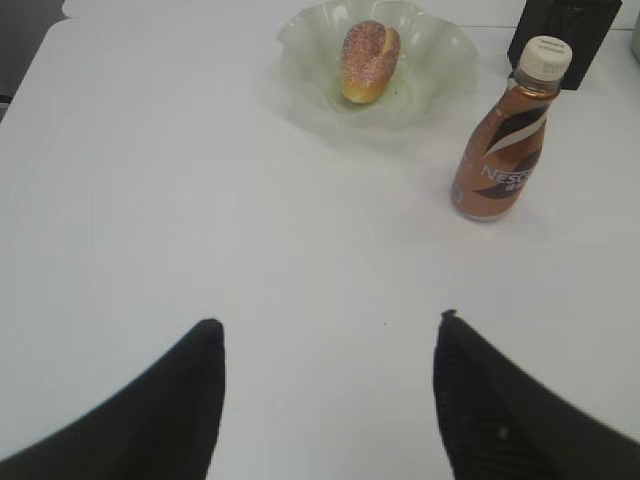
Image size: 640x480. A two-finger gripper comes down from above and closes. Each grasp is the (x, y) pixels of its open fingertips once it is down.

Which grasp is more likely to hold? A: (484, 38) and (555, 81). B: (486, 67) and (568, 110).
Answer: B

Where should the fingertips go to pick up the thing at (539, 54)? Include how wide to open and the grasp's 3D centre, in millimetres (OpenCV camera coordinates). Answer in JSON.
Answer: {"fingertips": [[487, 72], [577, 106]], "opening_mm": 66, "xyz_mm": [151, -97, 354]}

